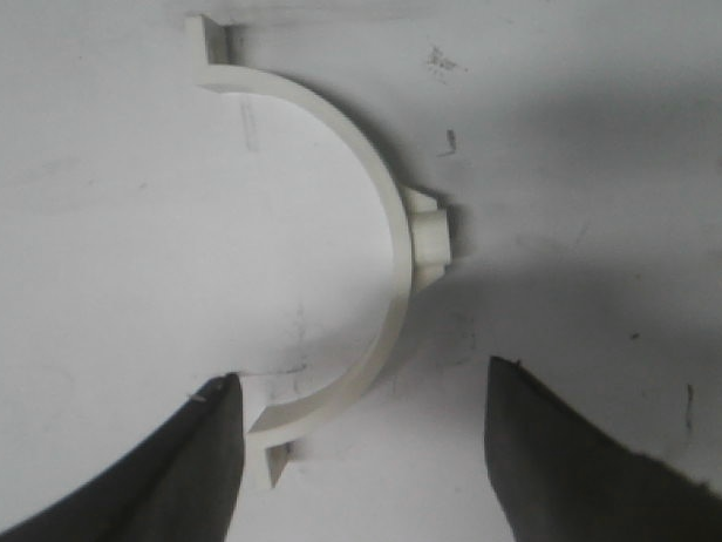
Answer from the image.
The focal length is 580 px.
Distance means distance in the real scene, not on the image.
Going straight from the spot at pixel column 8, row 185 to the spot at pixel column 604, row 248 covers 21.0 centimeters.
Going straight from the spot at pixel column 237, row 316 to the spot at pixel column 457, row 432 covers 8.8 centimeters.
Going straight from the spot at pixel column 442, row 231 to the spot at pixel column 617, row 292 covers 6.3 centimeters.
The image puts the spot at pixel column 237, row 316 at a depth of 20.7 centimeters.
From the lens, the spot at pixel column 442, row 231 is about 18.2 centimeters away.
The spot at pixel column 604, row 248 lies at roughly 19.1 centimeters from the camera.
